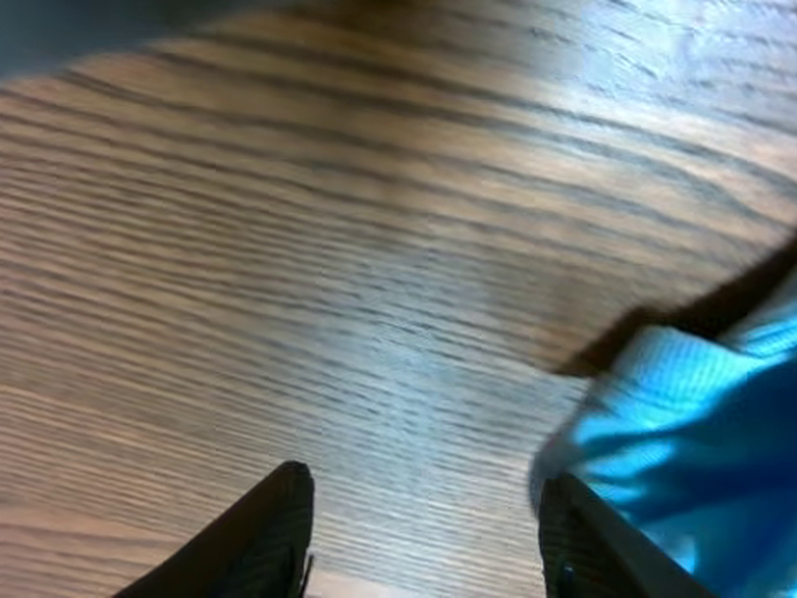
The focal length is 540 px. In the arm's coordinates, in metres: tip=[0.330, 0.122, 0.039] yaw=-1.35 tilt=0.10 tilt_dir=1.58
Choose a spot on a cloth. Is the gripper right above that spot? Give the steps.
Cloth: at (762, 441)
Going straight down, the gripper lands at: (446, 354)
Error right in the image ≈ 0.079 m
Error up in the image ≈ -0.016 m
Image right, in the arm's axes = (cos(yaw), sin(yaw)) = (cos(-1.35), sin(-1.35)) = (0.219, -0.976)
Image up, in the arm's axes = (-sin(yaw), cos(yaw)) = (0.976, 0.219)
Move = error right × image right + error up × image up = 0.079 × (0.219, -0.976) + (-0.016) × (0.976, 0.219) = (0.002, -0.081) m
Goal = tip + move = (0.330, 0.122) + (0.002, -0.081) = (0.332, 0.041) m
Distance to move = √(0.002² + (-0.081)²) = 0.081 m
Lined up (within 0.02 m)? 0.081 ≥ 0.02, so no
